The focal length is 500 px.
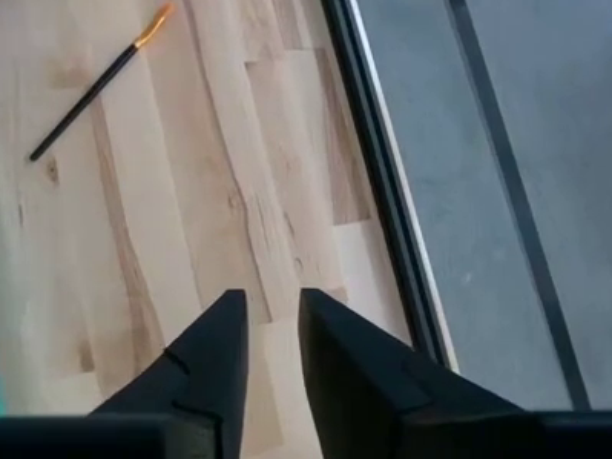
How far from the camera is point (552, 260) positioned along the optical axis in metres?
1.774

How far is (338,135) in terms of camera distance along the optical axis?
1.571 feet

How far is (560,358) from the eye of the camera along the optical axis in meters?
1.702

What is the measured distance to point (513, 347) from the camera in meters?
1.625

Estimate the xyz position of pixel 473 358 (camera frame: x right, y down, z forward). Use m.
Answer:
(0.483, 0.378, 1.546)

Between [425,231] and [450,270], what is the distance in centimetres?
14.2

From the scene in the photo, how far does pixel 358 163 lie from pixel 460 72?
56.84 inches

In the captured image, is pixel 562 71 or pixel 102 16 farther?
pixel 562 71

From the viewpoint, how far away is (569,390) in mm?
1691

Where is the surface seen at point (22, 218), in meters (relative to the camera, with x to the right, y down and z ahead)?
(-0.211, -0.008, 0.347)

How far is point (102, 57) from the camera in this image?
0.396m

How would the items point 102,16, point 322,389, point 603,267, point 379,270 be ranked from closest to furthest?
1. point 322,389
2. point 102,16
3. point 379,270
4. point 603,267

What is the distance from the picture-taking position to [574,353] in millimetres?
1733

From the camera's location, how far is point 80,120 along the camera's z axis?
379 mm

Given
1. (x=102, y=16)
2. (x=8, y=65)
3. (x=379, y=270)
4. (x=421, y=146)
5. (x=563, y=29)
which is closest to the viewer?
(x=8, y=65)

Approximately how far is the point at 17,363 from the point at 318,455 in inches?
9.61

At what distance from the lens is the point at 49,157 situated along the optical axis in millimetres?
363

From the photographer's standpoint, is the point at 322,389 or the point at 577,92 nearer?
the point at 322,389

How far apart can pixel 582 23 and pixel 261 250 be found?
7.076ft

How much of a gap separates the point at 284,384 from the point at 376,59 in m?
1.396

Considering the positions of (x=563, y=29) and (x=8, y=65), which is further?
(x=563, y=29)

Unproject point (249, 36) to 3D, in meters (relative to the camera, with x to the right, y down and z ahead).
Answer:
(-0.053, -0.179, 0.459)

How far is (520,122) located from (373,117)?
1.536 meters
